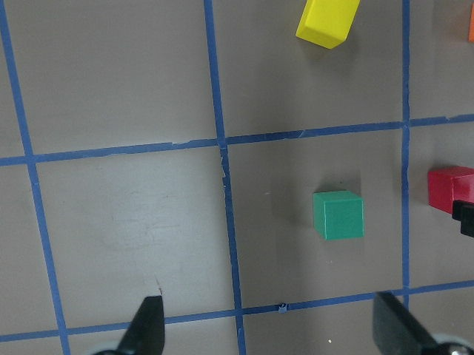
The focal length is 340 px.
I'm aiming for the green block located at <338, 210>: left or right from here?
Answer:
Right, as far as I can tell.
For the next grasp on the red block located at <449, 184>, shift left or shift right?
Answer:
Looks like right.
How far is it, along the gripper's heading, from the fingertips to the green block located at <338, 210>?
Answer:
251 mm ahead.
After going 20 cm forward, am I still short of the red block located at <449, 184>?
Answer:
Yes.
